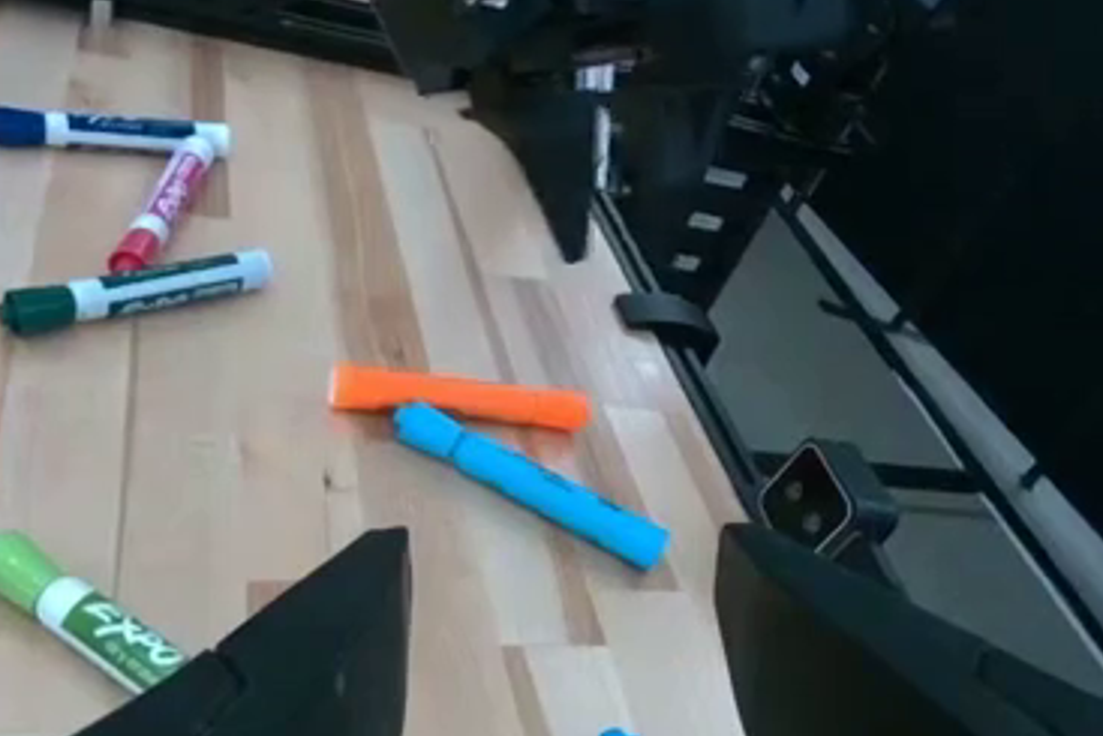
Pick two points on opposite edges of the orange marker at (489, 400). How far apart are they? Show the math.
Real span ~ 11.9 cm
Endpoints: (330, 385), (588, 410)
Span in pixels = sqrt((588 - 330)**2 + (410 - 385)**2) = 259 px
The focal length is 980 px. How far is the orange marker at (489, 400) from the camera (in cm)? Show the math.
Distance from the camera = focal length * real span / span in pixels = 980 * 11.9 / 259 = 45.0 cm
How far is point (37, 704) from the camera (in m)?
0.285
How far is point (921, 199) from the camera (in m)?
2.403
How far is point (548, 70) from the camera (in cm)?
35.8
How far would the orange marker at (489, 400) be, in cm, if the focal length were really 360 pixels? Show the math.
Distance from the camera = focal length * real span / span in pixels = 360 * 11.9 / 259 = 16.5 cm
